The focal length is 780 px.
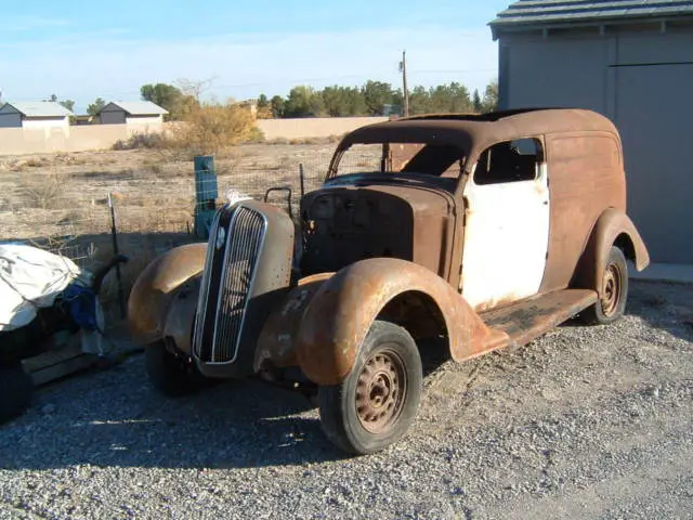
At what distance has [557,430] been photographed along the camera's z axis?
4.94 meters

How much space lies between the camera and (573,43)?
982cm

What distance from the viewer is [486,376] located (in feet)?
19.8

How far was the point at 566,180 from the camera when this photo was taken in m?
6.66

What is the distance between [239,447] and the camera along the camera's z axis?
488 centimetres

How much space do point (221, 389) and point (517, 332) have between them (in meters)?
2.27

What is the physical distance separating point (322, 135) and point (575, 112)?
50011 millimetres

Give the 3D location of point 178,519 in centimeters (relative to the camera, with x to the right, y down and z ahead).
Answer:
(-87, 134, 400)

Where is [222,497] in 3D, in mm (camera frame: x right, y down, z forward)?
(-674, 1292, 4219)

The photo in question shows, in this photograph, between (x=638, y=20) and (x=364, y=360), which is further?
(x=638, y=20)

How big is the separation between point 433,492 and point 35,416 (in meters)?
2.99

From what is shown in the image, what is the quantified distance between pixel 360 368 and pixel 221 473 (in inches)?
39.8

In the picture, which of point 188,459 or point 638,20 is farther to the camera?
point 638,20

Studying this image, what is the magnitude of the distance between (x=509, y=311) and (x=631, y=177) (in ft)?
14.9

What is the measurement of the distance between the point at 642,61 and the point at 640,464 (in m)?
6.50

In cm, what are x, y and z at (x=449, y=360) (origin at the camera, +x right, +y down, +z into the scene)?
(85, 82, 635)

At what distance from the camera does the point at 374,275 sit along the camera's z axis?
4562 mm

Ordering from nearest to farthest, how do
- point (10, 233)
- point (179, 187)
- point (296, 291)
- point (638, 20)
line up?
point (296, 291), point (638, 20), point (10, 233), point (179, 187)

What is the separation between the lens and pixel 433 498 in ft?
13.5

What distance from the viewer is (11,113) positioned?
66125 mm

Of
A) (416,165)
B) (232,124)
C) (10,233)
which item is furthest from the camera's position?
(232,124)

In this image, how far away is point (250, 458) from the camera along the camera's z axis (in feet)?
15.5

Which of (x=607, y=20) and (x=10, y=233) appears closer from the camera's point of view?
(x=607, y=20)
